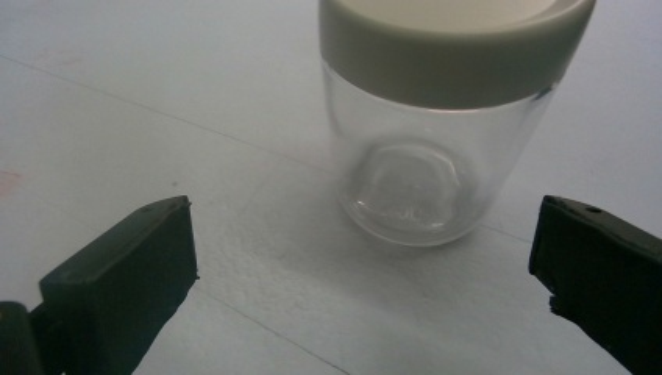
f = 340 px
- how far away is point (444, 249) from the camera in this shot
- 16.9 cm.
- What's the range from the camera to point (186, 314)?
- 15.9 cm.
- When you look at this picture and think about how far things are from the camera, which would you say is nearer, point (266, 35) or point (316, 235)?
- Point (316, 235).
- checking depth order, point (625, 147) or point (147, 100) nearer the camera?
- Point (625, 147).
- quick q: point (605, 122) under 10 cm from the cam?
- Nope.
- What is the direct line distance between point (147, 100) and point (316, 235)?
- 18.3 cm.
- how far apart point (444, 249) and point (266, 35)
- 24.9 cm.
